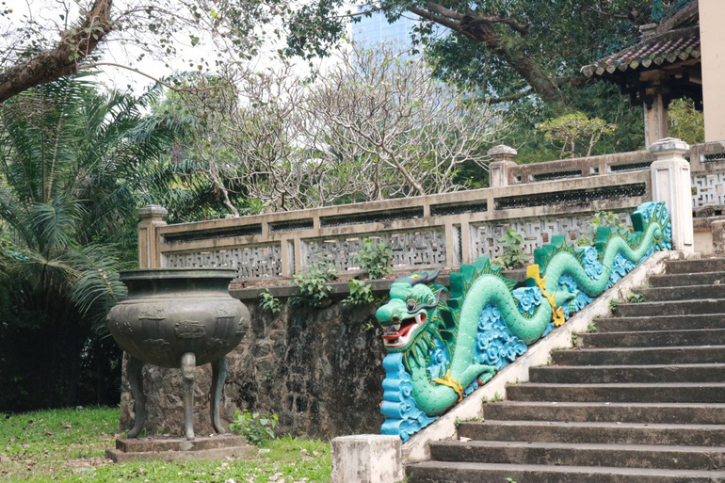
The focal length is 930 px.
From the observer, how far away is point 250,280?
1132 cm

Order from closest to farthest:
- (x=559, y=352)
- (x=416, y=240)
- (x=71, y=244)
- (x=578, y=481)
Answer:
(x=578, y=481) → (x=559, y=352) → (x=416, y=240) → (x=71, y=244)

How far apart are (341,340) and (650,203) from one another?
356 cm

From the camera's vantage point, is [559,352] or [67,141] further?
[67,141]

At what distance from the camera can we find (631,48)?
15.6 m

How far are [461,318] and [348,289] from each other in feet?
11.0

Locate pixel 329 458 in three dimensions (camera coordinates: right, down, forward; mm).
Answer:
(-297, 1933, 8234)

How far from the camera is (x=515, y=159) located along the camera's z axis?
19.8 meters

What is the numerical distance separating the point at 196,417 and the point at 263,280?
1831mm

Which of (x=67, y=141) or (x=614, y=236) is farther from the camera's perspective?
(x=67, y=141)

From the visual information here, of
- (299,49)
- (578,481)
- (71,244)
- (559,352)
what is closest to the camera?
(578,481)

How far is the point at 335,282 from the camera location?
1030cm

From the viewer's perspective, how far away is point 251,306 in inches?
440

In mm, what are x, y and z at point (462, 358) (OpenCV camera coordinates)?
(749, 872, 6918)

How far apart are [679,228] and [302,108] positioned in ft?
28.7

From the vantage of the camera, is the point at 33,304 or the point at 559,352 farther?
the point at 33,304

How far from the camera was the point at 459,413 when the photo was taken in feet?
22.5

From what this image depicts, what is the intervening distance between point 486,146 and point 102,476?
46.6 ft

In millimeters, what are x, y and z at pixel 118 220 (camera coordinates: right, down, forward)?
(-4207, -357, 15953)

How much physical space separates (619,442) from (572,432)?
0.33 metres

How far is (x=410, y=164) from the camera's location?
55.1ft

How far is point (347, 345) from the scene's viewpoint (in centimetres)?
1012

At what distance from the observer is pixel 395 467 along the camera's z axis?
623 centimetres
